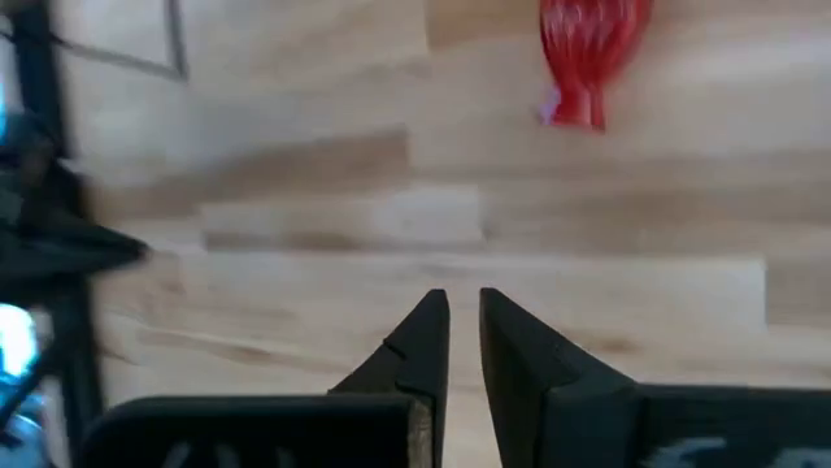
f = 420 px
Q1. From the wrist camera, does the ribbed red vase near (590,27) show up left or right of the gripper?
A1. My answer: right.

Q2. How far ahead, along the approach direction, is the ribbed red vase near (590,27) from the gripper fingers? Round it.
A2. Looks like 11 centimetres.

